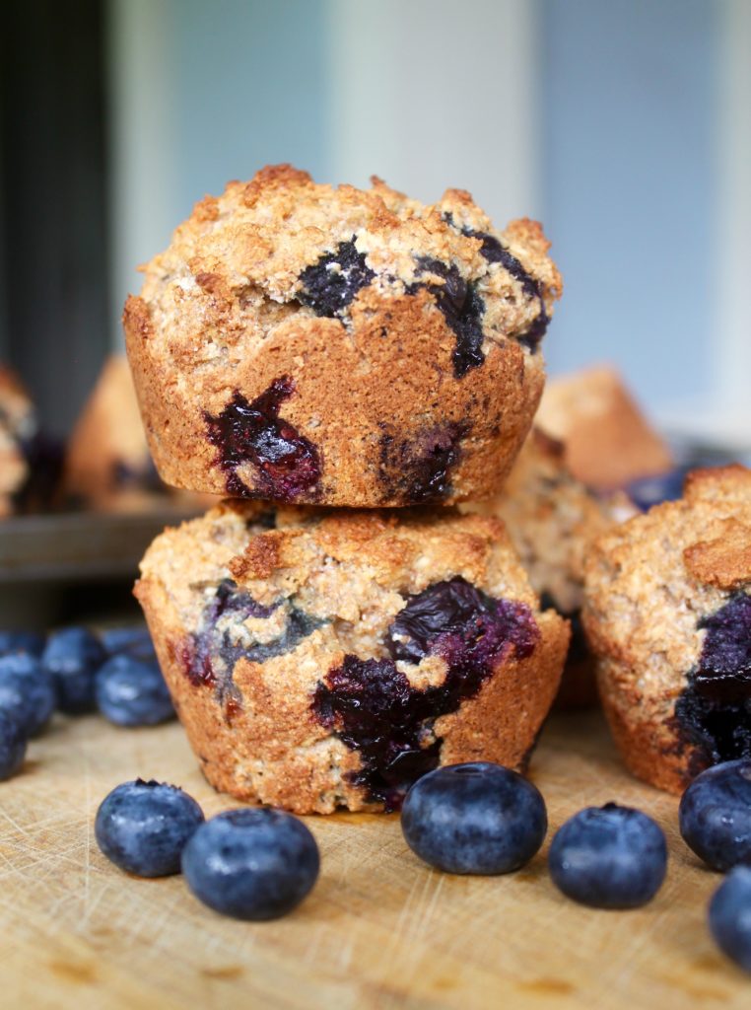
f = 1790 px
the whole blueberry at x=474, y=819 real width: 20 mm.
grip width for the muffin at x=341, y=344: 61 mm.
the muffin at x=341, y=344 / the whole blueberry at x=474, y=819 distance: 71 mm.
